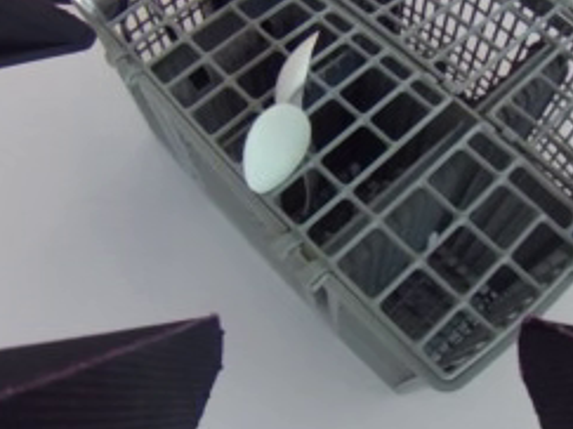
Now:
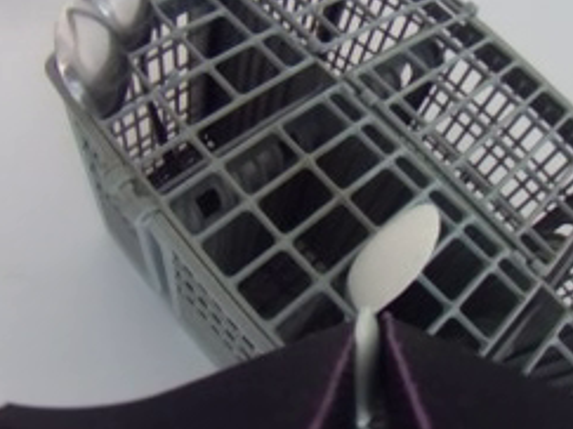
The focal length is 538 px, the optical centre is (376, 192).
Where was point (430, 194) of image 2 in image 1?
[351, 36]
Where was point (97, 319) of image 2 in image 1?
[146, 210]
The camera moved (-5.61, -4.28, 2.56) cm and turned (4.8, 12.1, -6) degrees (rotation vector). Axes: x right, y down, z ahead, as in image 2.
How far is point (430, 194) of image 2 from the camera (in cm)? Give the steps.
In image 1: (351, 36)
Lens distortion: small
Without the rotation = (351, 36) rotated by (-4.8, -12.1, 6) degrees = (251, 72)
Disparity in x = 251 - 430 = -179 px
Pixels from centre = 251 - 376 = -125 px
Depth = (focal length × move right - pixels from centre × move ahead) / disparity = (538 × (-5.61) - (-125) × 2.56) / (-179) = (-3018.18 - (-320)) / (-179) = -2698.18 / (-179) = 15.1 cm
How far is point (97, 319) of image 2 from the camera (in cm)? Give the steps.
In image 1: (146, 210)
Lens distortion: too large to triangulate
Estimated depth ≈ 21.9 cm
